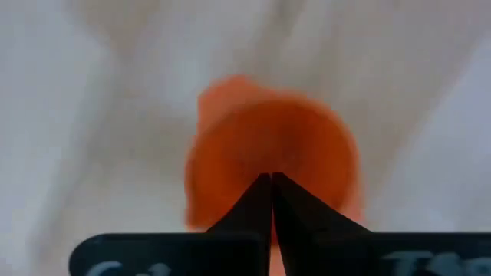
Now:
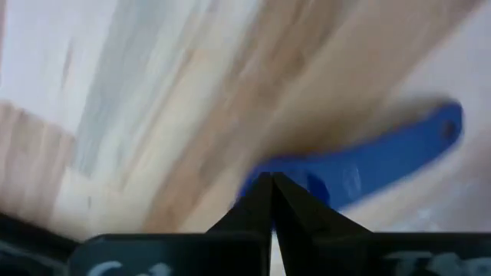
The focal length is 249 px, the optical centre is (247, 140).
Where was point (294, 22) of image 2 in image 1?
out of view
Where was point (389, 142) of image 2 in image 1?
out of view
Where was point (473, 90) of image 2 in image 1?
out of view
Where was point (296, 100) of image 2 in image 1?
out of view
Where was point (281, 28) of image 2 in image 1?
out of view
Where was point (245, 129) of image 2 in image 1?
out of view
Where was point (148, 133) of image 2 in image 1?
out of view
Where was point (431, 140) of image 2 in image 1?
out of view
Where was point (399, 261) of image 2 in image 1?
on the gripper
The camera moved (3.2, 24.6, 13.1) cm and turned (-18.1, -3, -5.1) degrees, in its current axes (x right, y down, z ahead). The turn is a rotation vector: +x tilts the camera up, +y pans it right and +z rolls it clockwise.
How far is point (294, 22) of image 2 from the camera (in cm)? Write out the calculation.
Same point in image 1: out of view, so can't triangulate
Depth by eye ~ 11.2 cm
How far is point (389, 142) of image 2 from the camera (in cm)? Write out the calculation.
Same point in image 1: out of view, so can't triangulate
Depth by eye ~ 12.7 cm
